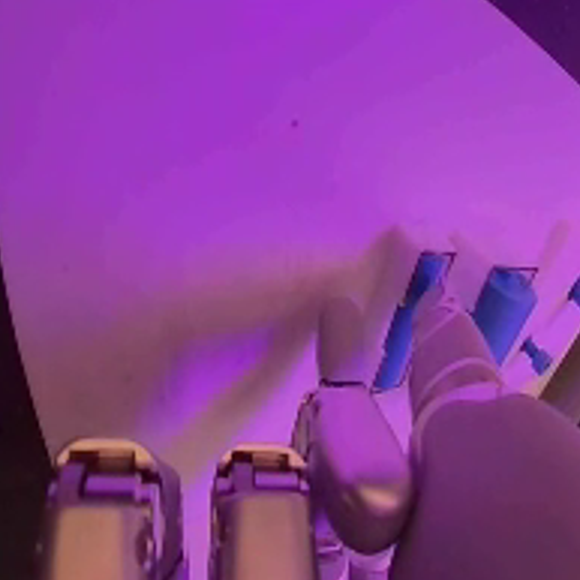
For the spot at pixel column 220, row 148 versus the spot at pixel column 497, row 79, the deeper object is the spot at pixel column 497, row 79.
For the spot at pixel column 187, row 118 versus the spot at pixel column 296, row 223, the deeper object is the spot at pixel column 296, row 223.
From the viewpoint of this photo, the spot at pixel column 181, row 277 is 4.2 inches away.
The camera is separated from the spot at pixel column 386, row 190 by 4.8 inches.
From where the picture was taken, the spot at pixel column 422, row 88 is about 4.3 inches away.
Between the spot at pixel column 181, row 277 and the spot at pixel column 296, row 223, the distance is 1.3 inches.
